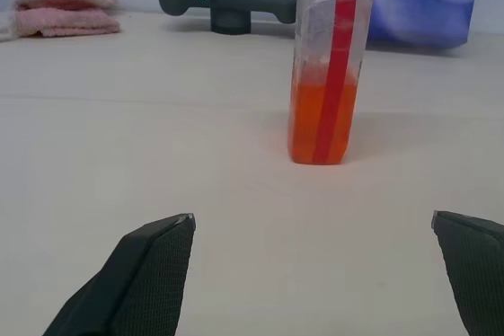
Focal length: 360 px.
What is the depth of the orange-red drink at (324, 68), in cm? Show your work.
Actual span ~ 4.3 cm
Edges: (293, 65), (359, 72)
Apparent span = sqrt((359 - 293)**2 + (72 - 65)**2) = 66 px
Depth = focal length * actual span / apparent span = 360 * 4.3 / 66 = 23.5 cm
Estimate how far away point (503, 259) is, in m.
0.071
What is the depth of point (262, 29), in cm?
58.1
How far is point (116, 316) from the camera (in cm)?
5.9
